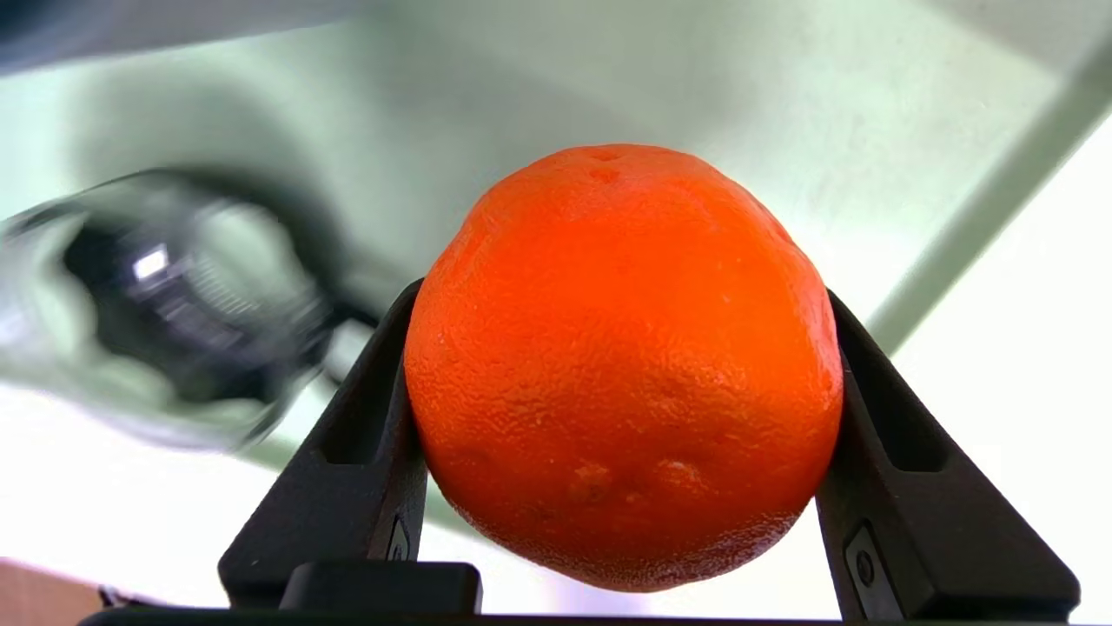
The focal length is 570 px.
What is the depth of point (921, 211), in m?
0.166
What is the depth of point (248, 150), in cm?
16.9
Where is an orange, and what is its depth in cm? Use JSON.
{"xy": [623, 363], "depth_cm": 7.2}
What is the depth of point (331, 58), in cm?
15.5
